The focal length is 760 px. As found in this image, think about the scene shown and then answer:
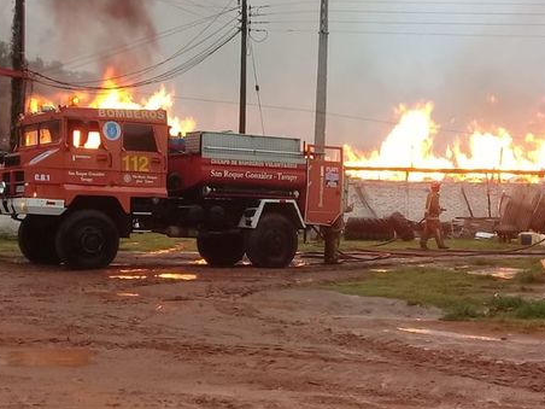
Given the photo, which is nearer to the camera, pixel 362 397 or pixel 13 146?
pixel 362 397

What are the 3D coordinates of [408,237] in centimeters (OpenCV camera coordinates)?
(480, 115, 2682)

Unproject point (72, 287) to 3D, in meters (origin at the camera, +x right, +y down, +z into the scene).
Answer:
(-3.13, 1.31, 11.90)

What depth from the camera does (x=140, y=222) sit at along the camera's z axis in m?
15.6

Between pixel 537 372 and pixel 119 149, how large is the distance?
402 inches

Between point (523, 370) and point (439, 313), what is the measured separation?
11.0 feet

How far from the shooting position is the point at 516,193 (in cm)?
2803

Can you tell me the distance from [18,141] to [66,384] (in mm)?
10896

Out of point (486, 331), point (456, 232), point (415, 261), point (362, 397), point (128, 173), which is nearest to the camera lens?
point (362, 397)

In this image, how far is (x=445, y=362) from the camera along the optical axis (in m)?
6.92

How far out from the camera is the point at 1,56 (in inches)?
1272

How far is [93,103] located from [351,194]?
15.6 meters

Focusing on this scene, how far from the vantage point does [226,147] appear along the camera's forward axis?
1575 cm

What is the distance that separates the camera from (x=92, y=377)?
612cm

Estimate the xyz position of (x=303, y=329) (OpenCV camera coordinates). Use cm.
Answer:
(35, 142, 854)

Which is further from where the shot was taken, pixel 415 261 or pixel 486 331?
pixel 415 261

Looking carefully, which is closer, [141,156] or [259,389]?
[259,389]

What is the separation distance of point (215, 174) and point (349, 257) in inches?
179

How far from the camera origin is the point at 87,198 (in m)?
14.9

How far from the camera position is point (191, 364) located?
6.69 metres

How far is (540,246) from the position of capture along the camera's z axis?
2397cm

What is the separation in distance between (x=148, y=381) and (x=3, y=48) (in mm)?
29692

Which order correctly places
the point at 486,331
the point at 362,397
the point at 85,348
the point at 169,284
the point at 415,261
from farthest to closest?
the point at 415,261 > the point at 169,284 > the point at 486,331 > the point at 85,348 > the point at 362,397
